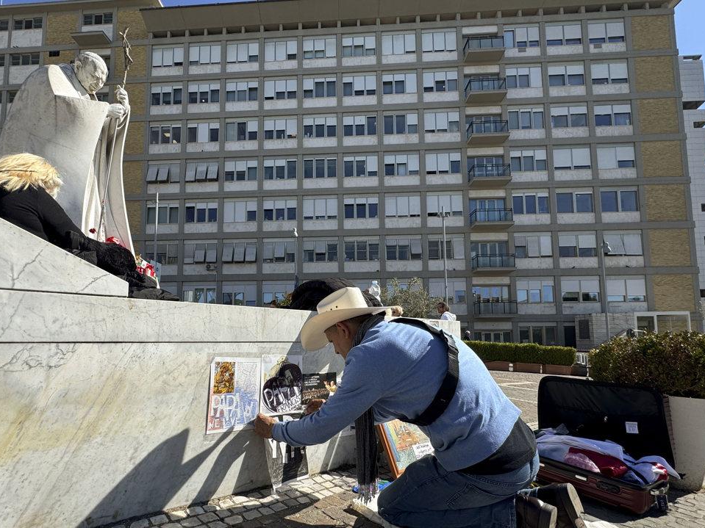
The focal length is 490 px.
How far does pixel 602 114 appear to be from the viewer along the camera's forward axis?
37268mm

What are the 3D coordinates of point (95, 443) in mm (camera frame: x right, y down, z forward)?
(-1555, 1085, 2830)

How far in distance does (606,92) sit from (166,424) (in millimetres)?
41781

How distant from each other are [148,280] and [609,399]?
4.55m

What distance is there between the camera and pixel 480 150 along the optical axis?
37305 millimetres

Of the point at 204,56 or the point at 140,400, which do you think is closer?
the point at 140,400

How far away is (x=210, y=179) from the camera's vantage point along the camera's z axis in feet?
122

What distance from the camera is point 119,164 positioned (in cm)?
571

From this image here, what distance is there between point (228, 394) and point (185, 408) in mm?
363

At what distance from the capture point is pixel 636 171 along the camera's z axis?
3654cm

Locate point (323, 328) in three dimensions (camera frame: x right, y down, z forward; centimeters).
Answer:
(-18, 38, 287)

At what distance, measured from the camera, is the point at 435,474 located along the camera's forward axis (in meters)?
2.67

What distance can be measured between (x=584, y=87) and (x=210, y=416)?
1615 inches

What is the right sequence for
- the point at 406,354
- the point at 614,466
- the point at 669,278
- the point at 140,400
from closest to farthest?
the point at 406,354 < the point at 140,400 < the point at 614,466 < the point at 669,278

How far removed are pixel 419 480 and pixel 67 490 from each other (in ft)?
6.66

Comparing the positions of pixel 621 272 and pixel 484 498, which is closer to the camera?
pixel 484 498

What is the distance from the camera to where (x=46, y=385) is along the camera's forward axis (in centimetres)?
258

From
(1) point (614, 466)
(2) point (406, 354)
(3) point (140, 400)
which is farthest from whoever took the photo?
(1) point (614, 466)

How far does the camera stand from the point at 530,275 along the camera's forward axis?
120ft

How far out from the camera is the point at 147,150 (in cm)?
3737

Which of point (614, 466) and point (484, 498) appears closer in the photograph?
point (484, 498)

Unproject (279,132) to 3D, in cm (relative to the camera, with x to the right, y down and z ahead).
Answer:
(-575, -1027, 3755)

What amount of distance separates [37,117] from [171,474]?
12.2ft
